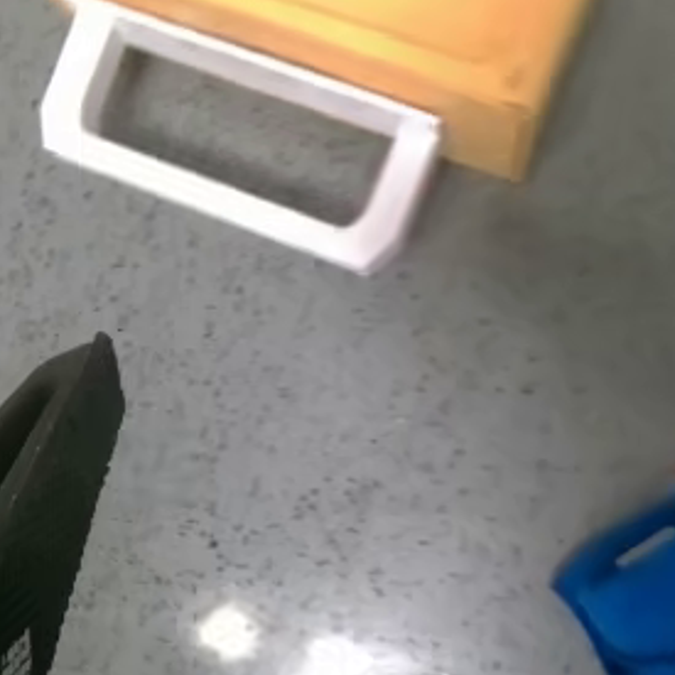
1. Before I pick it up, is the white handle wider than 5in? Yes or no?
No.
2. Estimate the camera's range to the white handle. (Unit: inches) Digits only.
11
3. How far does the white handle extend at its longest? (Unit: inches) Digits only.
6
